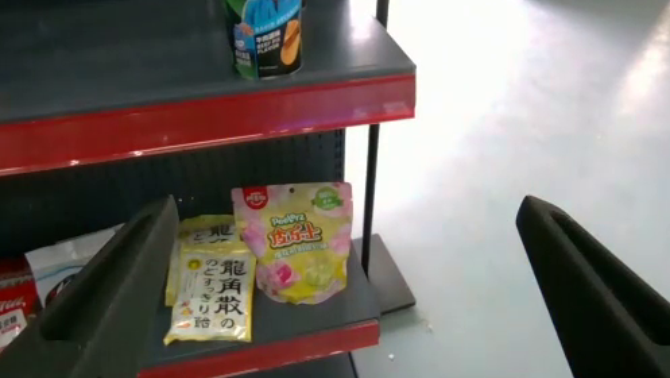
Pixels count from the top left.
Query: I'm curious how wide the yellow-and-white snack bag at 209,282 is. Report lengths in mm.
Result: 118
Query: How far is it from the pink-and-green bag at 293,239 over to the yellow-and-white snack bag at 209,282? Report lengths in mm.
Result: 173
